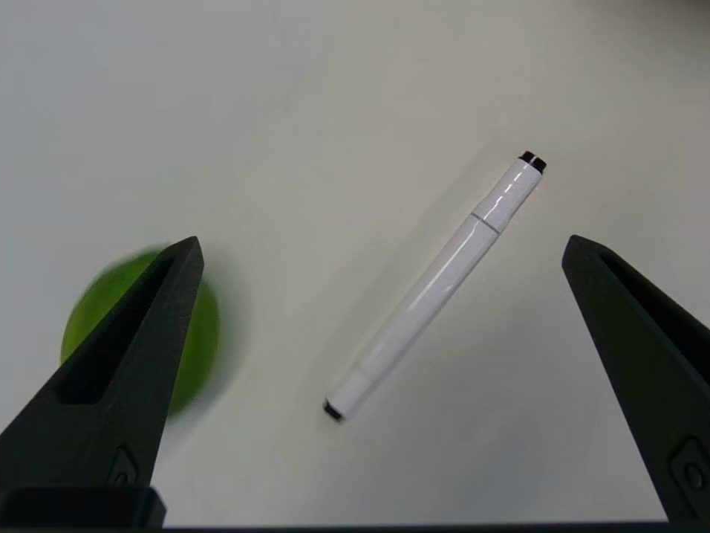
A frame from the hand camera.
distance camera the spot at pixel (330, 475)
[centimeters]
Somewhere near 24.4 cm.

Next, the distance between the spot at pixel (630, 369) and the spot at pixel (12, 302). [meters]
Somewhere around 0.320 m.

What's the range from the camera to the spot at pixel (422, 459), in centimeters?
Maybe 23.5 cm.

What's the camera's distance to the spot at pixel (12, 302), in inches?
Somewhere near 11.1 in.

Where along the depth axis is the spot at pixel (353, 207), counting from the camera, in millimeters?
I'd say 240 mm.

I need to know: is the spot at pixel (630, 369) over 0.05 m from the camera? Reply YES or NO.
YES.

